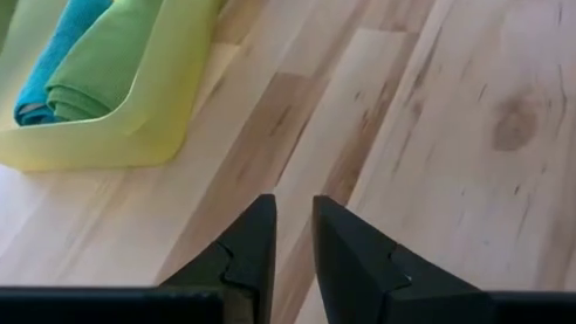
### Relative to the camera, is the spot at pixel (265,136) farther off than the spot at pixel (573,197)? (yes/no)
Yes.

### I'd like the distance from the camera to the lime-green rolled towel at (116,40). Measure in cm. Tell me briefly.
The distance between the lens and the lime-green rolled towel at (116,40) is 25.3 cm.

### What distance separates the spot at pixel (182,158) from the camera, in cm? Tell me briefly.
The depth of the spot at pixel (182,158) is 25.4 cm.

